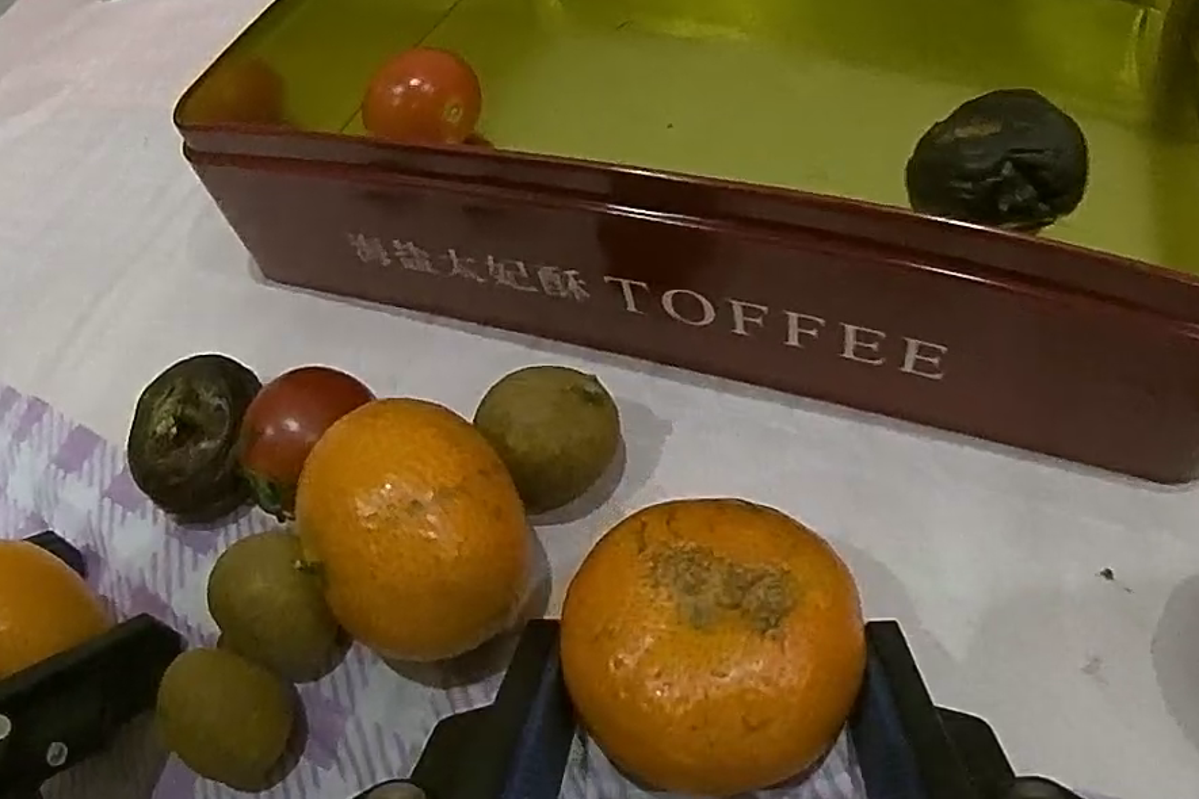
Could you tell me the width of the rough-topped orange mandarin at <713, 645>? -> About 40mm
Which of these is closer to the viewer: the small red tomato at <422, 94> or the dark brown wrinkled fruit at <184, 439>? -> The dark brown wrinkled fruit
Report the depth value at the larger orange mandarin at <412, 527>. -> About 110mm
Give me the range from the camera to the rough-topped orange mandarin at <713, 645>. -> About 98mm
